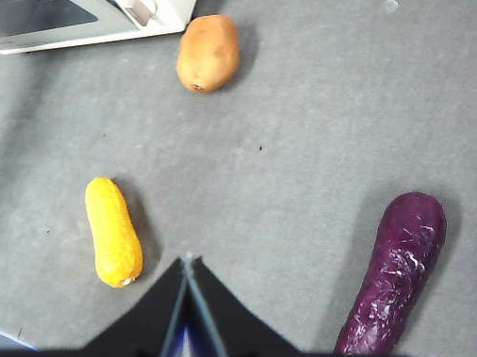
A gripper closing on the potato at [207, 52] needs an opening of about 6.4 cm.
